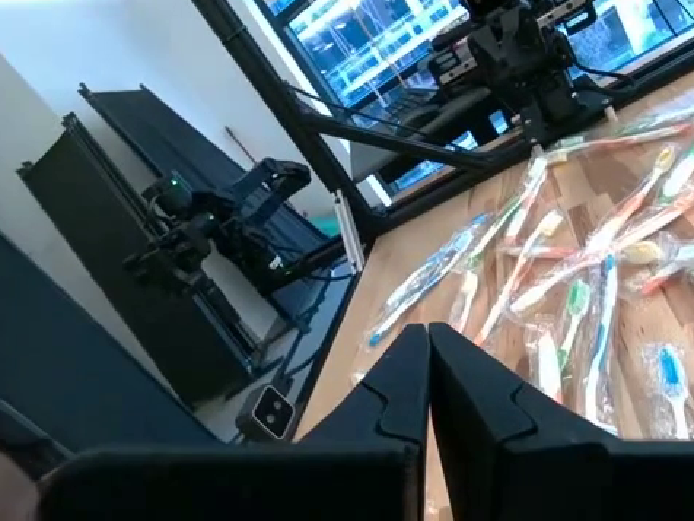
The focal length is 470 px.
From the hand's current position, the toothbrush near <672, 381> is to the right.
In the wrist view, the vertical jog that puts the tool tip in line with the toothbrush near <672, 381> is 11.4 centimeters down.
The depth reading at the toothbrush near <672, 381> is 28.2 centimeters.
